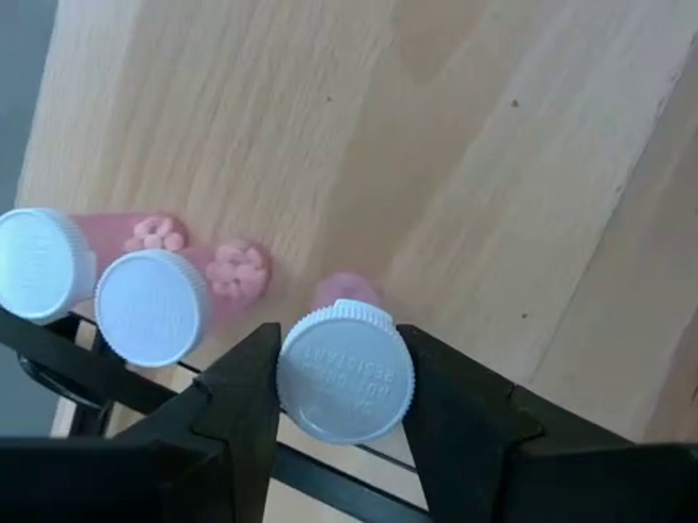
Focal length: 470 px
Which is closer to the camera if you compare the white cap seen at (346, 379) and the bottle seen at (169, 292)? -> the white cap
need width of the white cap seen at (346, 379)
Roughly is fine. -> About 3 cm.
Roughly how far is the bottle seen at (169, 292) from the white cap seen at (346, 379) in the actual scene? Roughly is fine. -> About 7 cm apart.
